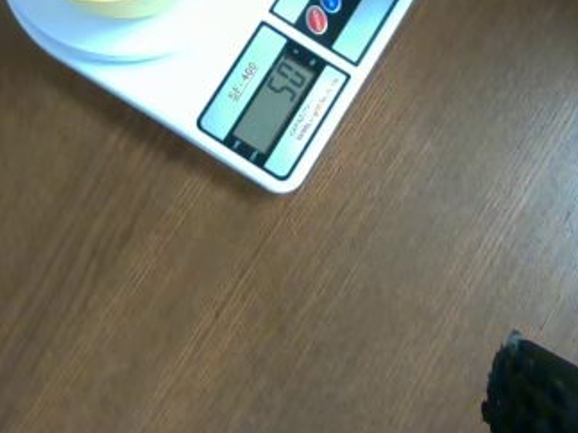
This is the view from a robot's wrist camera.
To center the gripper on the display at <278, 97>, go left or right?
Right.
gripper pushed 13 inches where it points... still short of the scale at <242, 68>?
No.
remaining gripper advance to the display at <278, 97>? A rough figure will do.
9 inches.
Verify: TCP axis passes within 1.2 inches of the scale.
Yes.
